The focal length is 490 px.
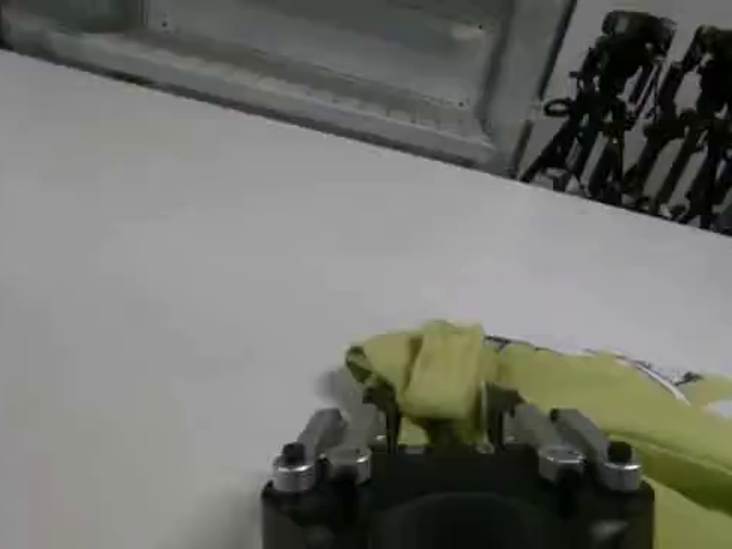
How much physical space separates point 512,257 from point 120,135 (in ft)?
1.01

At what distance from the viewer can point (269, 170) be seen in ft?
1.29

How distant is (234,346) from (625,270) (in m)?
0.31

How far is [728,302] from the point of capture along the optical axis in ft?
1.19

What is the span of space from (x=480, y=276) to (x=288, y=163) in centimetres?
19.2

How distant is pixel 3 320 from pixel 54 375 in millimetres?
40

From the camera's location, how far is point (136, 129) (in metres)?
0.41

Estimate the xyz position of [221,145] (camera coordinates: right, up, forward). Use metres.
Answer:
(-0.117, 0.106, 0.417)

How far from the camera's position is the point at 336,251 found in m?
0.31

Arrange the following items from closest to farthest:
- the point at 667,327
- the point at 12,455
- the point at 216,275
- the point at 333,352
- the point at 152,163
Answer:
the point at 12,455 → the point at 333,352 → the point at 216,275 → the point at 667,327 → the point at 152,163

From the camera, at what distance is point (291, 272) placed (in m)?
0.28

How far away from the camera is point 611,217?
484 mm

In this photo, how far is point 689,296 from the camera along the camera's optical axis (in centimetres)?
35.9

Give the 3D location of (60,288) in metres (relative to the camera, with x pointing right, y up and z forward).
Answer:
(-0.136, -0.006, 0.232)

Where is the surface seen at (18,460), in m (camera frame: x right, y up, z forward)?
(-0.108, -0.058, 0.162)

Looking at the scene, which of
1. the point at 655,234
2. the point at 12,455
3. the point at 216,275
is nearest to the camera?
the point at 12,455

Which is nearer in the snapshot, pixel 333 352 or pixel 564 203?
pixel 333 352

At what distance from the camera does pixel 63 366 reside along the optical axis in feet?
0.64

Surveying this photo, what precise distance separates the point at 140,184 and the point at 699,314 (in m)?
0.40

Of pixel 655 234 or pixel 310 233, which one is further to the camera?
pixel 655 234

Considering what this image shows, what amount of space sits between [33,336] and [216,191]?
163 mm

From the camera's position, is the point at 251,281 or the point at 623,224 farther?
the point at 623,224

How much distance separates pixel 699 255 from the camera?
0.44 metres
